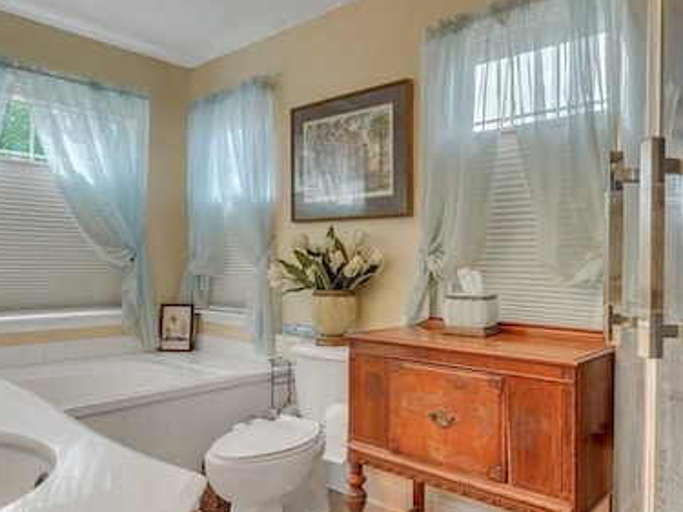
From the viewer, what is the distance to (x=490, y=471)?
1518 mm

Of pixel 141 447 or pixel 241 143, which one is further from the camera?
pixel 241 143

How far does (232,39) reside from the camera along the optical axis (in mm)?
3288

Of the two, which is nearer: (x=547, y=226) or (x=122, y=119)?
(x=547, y=226)

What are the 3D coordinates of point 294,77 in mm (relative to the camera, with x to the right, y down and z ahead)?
(-244, -994, 2967)

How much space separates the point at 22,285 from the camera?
3.12m

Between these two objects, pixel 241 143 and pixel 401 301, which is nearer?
pixel 401 301

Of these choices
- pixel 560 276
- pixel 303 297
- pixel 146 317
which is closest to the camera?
pixel 560 276

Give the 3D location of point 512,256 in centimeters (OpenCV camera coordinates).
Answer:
(70, 0, 203)

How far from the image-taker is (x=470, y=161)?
2.06 metres

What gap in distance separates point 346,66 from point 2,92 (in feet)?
5.94

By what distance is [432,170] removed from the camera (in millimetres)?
2184

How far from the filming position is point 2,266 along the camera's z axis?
3.06 metres

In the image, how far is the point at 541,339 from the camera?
1.79 metres

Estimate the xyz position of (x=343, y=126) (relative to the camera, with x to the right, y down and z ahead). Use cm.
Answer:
(3, -65, 265)

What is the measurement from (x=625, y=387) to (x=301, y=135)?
223cm

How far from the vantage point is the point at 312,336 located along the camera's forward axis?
9.17ft

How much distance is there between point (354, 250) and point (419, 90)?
81cm

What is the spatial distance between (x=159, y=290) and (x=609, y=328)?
3082 mm

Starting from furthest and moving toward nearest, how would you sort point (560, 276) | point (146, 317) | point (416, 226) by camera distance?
point (146, 317), point (416, 226), point (560, 276)

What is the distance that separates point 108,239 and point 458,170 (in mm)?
2241

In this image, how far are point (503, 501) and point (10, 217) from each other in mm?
2936

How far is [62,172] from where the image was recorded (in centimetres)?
315
